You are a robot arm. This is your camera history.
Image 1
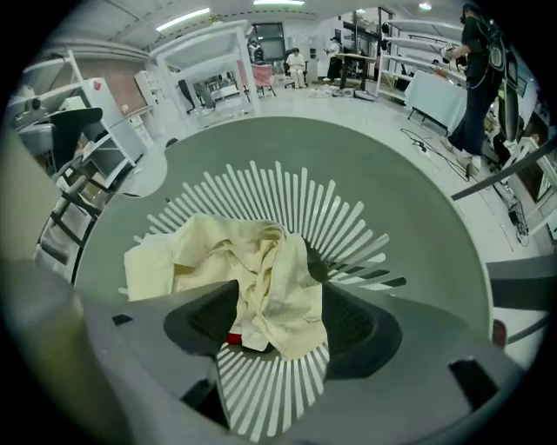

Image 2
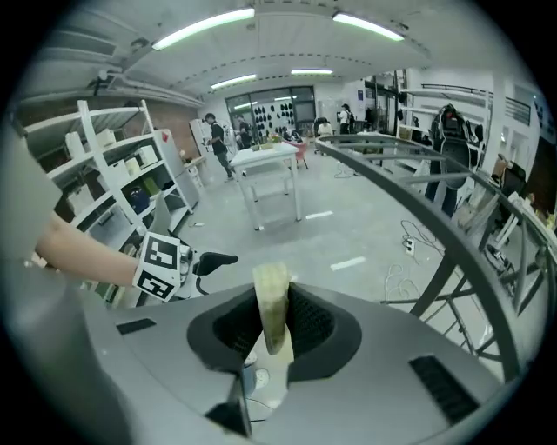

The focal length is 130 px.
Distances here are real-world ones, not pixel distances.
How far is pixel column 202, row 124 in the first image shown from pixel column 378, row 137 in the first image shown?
1737 mm
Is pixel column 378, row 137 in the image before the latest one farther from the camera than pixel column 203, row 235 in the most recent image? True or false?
False
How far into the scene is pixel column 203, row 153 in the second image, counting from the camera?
3865 mm
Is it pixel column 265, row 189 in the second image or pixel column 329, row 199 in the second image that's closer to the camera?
Pixel column 329, row 199 in the second image
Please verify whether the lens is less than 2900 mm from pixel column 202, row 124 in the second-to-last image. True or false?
True
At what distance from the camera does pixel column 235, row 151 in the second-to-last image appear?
170 mm
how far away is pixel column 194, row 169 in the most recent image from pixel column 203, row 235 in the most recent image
1836 mm
